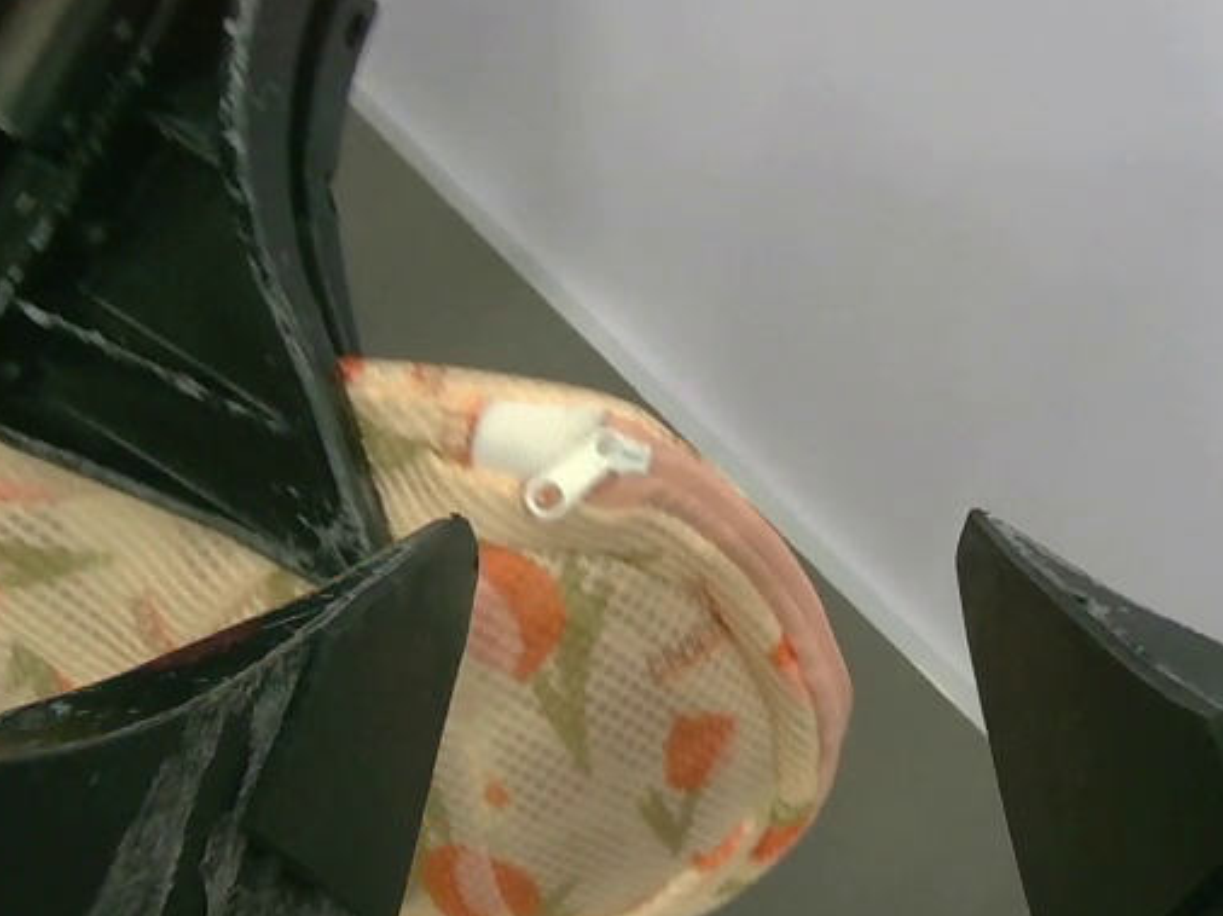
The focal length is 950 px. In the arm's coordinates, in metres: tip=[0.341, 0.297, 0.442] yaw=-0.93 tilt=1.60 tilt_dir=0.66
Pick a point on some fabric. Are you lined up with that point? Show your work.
Fabric: pixel (639, 752)
Spot straight below the gripper: (558, 719)
Gap right in the image ~ 0.022 m
Gap up in the image ~ -0.001 m
Image right, in the arm's axes = (cos(yaw), sin(yaw)) = (cos(-0.93), sin(-0.93)) = (0.598, -0.802)
Image up, in the arm's axes = (-sin(yaw), cos(yaw)) = (0.802, 0.598)
Move = gap right * image right + gap up * image up = 0.022 * (0.598, -0.802) + (-0.001) * (0.802, 0.598) = (0.012, -0.018) m
Goal = tip + move = (0.341, 0.297) + (0.012, -0.018) = (0.353, 0.279) m
Distance to move = sqrt(0.012**2 + (-0.018)**2) = 0.022 m
Lined up (within 0.02 m)? 0.022 >= 0.02, so no
